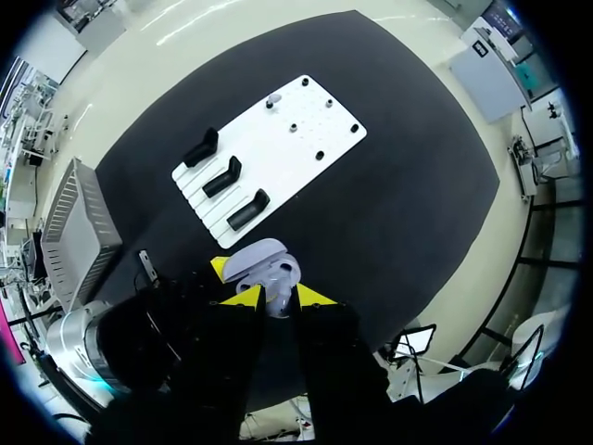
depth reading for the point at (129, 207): 29 centimeters
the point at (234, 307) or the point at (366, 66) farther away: The point at (366, 66)
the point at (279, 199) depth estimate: 28 centimeters
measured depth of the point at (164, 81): 30 centimeters
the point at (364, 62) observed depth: 30 centimeters
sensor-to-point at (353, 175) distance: 29 centimeters
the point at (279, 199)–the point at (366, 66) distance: 35 centimeters
